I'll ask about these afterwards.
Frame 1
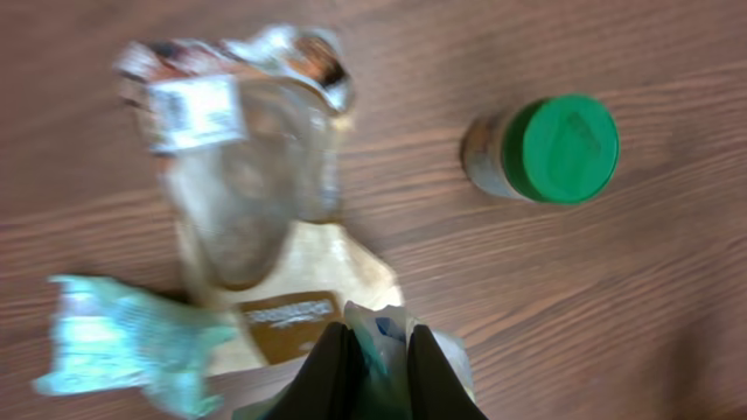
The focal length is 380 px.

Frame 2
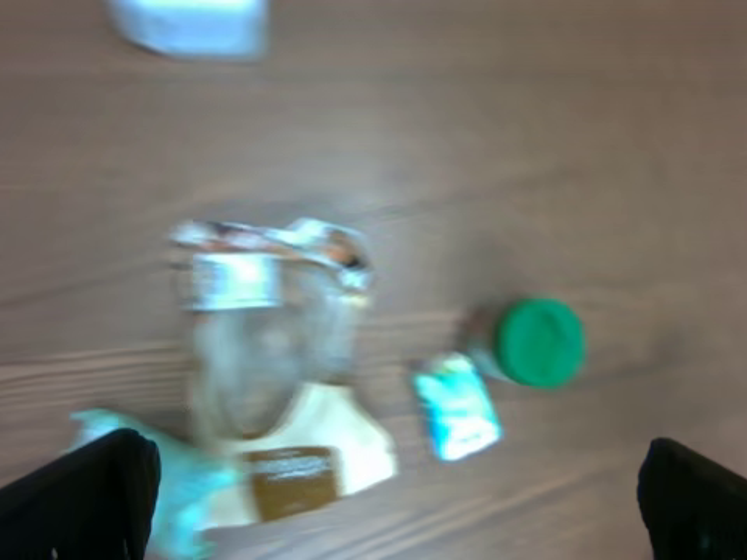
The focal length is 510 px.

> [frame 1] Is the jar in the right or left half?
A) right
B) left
A
